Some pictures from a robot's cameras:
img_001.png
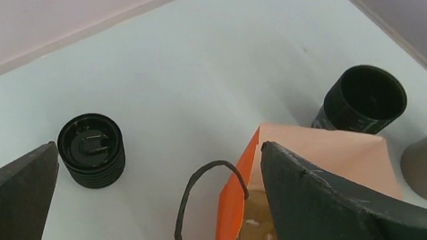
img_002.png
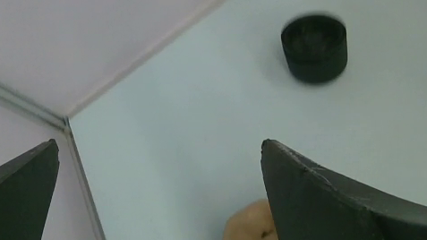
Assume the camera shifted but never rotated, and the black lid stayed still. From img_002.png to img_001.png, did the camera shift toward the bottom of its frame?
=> no
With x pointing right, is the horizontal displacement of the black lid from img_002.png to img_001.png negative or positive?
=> negative
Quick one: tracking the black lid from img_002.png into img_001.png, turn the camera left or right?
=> left
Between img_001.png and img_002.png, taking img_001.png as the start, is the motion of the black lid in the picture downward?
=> no
